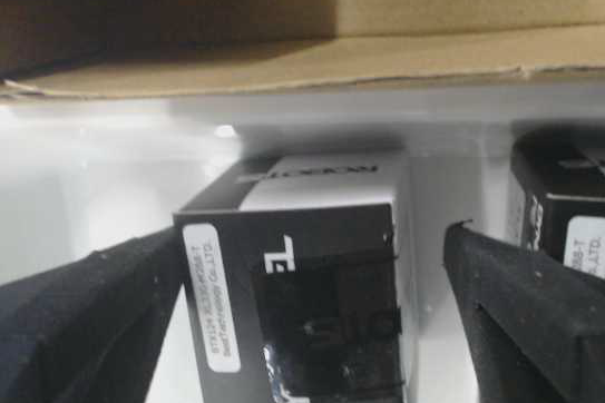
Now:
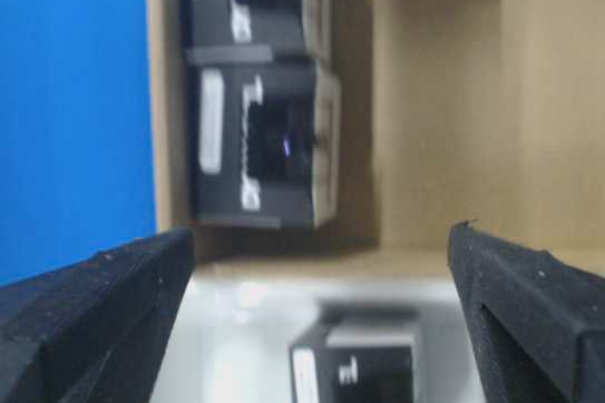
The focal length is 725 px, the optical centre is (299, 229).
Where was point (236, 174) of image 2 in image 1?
out of view
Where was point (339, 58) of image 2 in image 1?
out of view
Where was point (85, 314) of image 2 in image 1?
on the gripper
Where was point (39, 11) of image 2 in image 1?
out of view
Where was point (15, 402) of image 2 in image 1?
on the gripper
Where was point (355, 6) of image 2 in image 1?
out of view
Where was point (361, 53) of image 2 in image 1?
out of view
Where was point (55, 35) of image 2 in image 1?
out of view
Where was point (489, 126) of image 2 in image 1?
out of view
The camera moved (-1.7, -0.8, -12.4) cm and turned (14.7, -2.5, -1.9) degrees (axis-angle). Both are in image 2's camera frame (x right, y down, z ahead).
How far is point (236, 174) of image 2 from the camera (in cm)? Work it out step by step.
In image 1: out of view, so can't triangulate
Estimated depth: about 27.7 cm
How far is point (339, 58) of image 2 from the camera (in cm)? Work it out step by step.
In image 1: out of view, so can't triangulate
Estimated depth: about 31.7 cm
